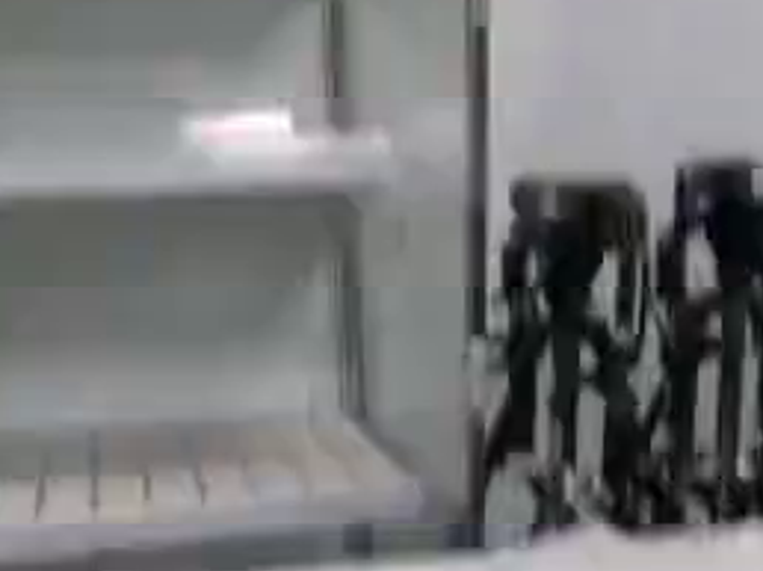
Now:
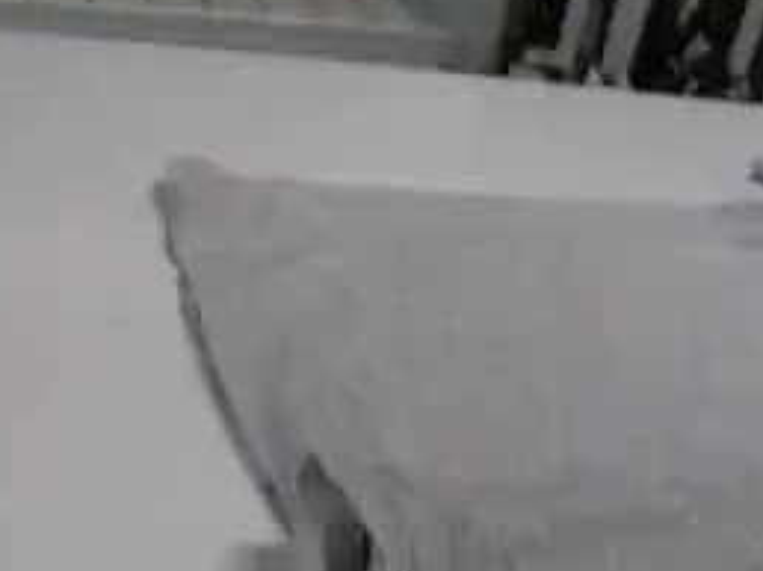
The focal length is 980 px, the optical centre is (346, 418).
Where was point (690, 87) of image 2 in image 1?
[663, 475]
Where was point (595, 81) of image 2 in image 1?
[572, 485]
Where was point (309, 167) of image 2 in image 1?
out of view
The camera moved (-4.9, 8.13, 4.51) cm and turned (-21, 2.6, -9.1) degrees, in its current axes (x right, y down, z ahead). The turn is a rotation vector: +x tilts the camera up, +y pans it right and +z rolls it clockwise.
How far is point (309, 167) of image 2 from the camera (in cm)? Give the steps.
Match in image 1: out of view, so can't triangulate
Depth by eye ≈ 50.0 cm
